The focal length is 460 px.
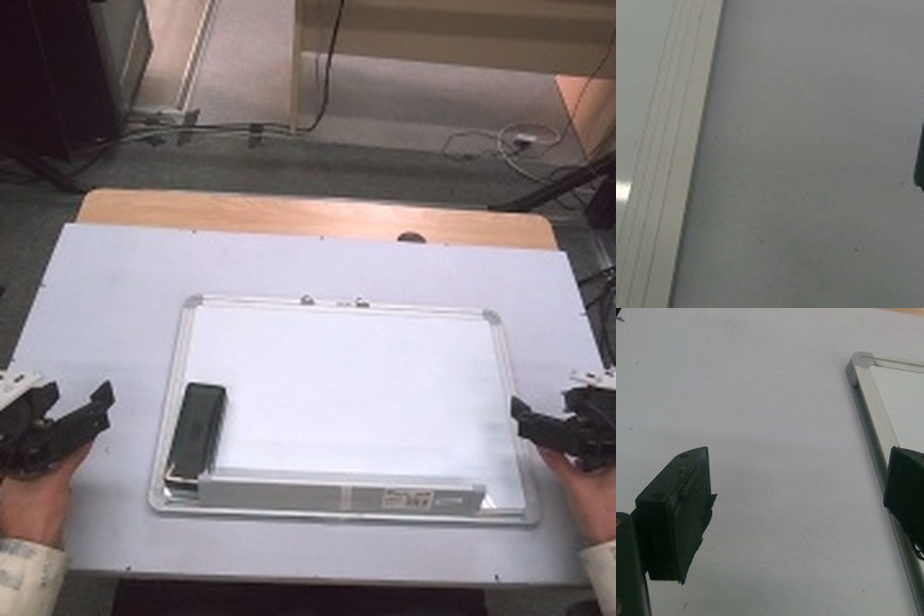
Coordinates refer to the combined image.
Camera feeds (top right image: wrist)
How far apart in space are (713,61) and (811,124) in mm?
39

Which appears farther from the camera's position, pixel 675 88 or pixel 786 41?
pixel 786 41

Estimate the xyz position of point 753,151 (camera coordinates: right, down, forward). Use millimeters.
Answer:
(-6, -1, 149)

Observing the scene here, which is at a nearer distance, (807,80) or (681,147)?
(681,147)

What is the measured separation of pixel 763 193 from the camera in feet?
0.473

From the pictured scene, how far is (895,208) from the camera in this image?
0.485ft

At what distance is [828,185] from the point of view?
0.148 metres

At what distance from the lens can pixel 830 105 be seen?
15.8 centimetres

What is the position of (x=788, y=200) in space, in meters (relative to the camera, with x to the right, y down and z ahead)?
(0.005, 0.014, 0.144)

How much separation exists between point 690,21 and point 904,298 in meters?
0.108

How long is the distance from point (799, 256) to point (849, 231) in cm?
1.7

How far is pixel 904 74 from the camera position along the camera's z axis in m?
0.167

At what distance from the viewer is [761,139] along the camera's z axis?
15.1 cm

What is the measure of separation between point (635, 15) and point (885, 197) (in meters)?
0.107

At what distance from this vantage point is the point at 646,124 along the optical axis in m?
0.136

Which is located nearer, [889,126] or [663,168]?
[663,168]

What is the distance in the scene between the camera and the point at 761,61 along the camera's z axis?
16.2 centimetres
